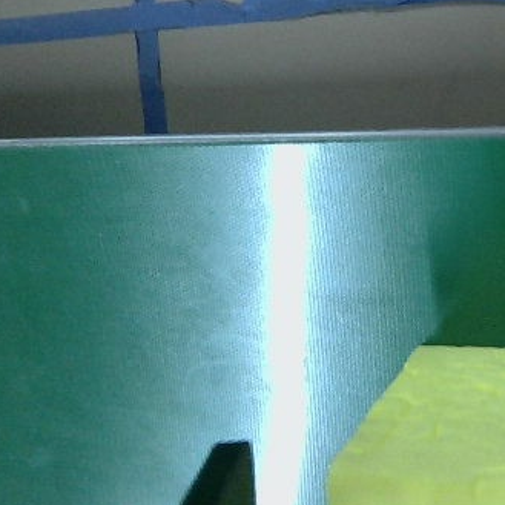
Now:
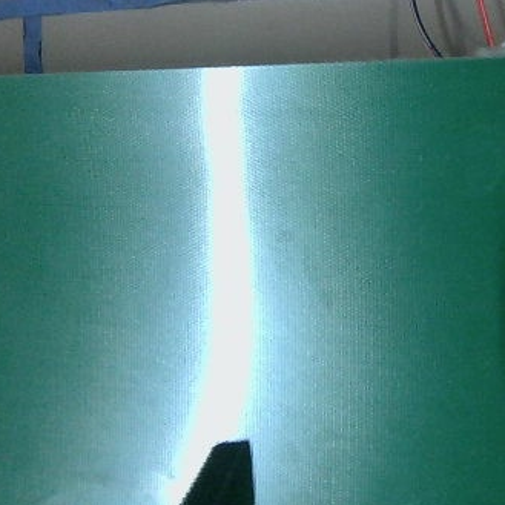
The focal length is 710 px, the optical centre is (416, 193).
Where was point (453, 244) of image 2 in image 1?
out of view
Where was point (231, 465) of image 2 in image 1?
on the gripper
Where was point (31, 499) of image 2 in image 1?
out of view
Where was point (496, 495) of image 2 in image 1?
out of view
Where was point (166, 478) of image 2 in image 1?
out of view
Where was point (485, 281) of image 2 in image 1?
out of view
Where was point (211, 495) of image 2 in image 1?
on the gripper
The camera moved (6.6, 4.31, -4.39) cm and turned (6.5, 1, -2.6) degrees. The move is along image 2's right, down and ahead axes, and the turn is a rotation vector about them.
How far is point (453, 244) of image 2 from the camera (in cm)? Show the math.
In image 1: out of view, so can't triangulate
Depth by eye ≈ 19.4 cm
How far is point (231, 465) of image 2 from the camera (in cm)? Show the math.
In image 1: it moves with the camera, so can't triangulate
Depth by eye ≈ 13.3 cm
